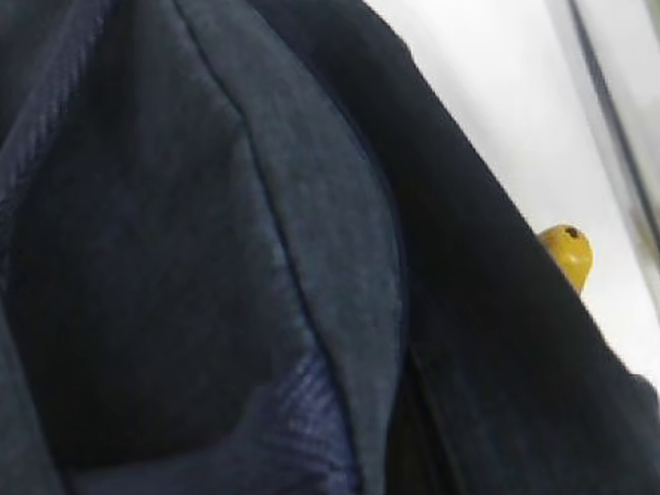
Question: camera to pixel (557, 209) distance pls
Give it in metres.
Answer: Looks like 0.499 m.

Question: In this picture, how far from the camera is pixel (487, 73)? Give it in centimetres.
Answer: I'd estimate 54.4 cm.

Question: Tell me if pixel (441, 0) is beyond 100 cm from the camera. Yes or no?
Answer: no

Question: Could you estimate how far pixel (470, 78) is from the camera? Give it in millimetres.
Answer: 536 mm from the camera.

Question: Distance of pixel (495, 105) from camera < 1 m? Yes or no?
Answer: yes

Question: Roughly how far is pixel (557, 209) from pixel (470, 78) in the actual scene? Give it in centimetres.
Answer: Roughly 11.7 cm in a straight line.

